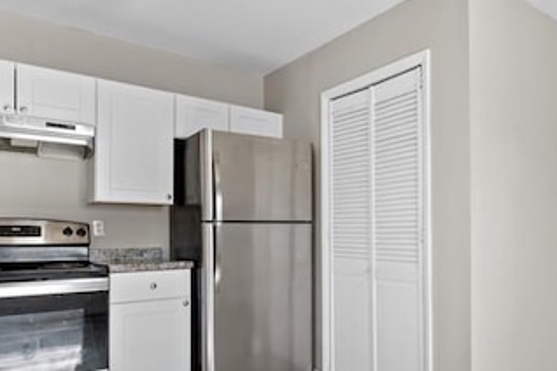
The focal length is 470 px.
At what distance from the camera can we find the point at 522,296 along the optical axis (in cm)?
251

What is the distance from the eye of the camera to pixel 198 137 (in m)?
3.30

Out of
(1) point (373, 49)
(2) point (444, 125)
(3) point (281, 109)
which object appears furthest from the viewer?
(3) point (281, 109)

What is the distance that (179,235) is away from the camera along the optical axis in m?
3.58

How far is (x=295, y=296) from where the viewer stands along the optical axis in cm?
336

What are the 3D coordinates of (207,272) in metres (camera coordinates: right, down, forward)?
(-0.42, 0.56, 3.14)

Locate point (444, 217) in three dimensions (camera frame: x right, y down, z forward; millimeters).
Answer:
(905, 175, 2459)

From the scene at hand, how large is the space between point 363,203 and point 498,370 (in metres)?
1.32

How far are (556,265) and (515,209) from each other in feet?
1.96

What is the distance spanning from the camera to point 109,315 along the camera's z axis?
2956 millimetres

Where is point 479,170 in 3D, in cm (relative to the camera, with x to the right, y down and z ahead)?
(106, -8, 235)

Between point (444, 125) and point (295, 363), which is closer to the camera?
point (444, 125)

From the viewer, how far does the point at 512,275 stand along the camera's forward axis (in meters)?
2.47

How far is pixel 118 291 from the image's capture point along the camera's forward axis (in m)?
3.01

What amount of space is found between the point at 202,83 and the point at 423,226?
2320 millimetres

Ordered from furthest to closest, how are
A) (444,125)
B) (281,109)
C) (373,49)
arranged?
(281,109) → (373,49) → (444,125)

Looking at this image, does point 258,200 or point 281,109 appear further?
point 281,109

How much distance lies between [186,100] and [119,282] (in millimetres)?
1331

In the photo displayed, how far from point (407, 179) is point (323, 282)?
1.07 m

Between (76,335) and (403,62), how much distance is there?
7.85ft

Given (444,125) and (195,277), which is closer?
(444,125)

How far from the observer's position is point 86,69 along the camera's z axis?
3.70 meters

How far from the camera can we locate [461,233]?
235cm
